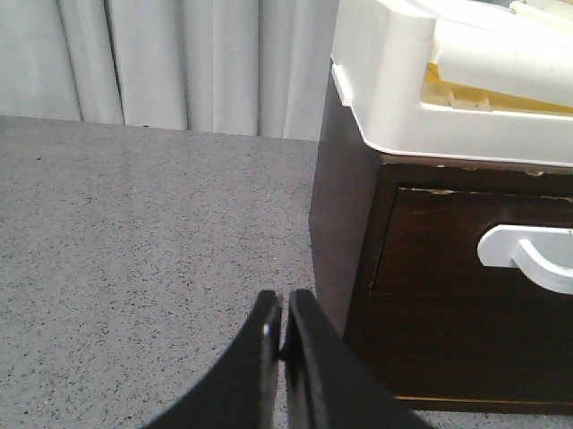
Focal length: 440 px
Q: Which object, the point at (328,315) or the point at (553,284), has more distance to the camera?
[a] the point at (328,315)
[b] the point at (553,284)
A: [a] the point at (328,315)
Q: Which object, the point at (414,98) or the point at (314,62), has more distance to the camera?
[a] the point at (314,62)
[b] the point at (414,98)
A: [a] the point at (314,62)
Q: Which object, the point at (13,148) or the point at (252,226), has more distance to the camera?
[a] the point at (13,148)
[b] the point at (252,226)
A: [a] the point at (13,148)
Q: From where this photo was taken, how far away is the point at (130,91)?
[a] 72 cm
[b] 130 cm
A: [a] 72 cm
Q: dist the point at (414,98) to the point at (314,62)?
[a] 49 cm
[b] 31 cm
[c] 20 cm
A: [a] 49 cm
